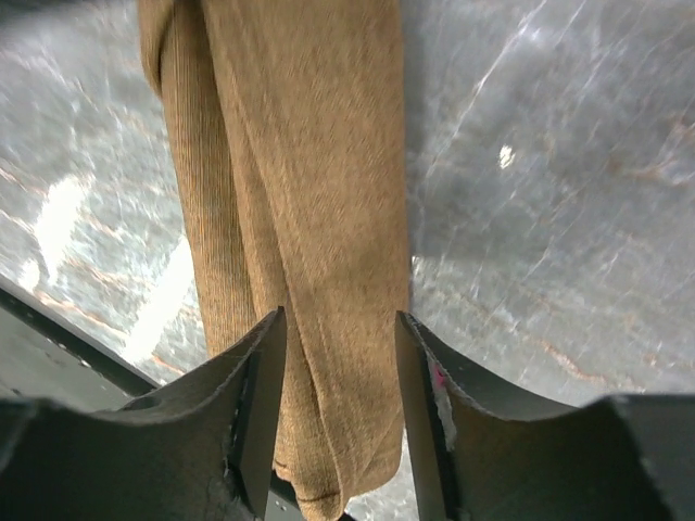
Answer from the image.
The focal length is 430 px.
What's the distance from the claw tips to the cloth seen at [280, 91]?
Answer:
8 centimeters
